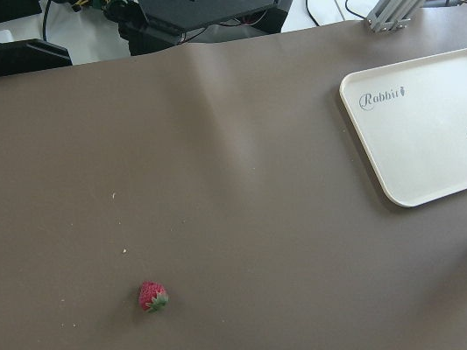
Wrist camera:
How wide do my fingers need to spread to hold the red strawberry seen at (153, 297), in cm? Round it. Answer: 3 centimeters.
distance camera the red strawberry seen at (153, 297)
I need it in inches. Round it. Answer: 18 inches.
